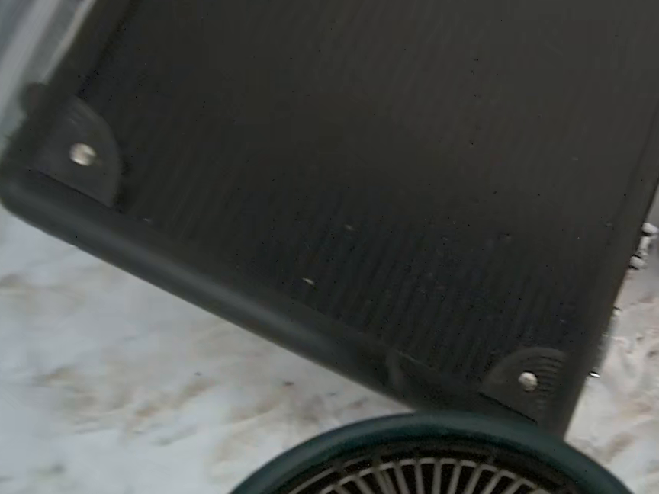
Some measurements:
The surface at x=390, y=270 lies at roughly 172mm from the camera.
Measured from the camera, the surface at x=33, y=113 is 185mm away.
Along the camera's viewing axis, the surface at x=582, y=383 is 167mm out.
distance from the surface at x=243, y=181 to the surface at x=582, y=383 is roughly 133mm
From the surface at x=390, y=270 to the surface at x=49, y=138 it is 111mm.
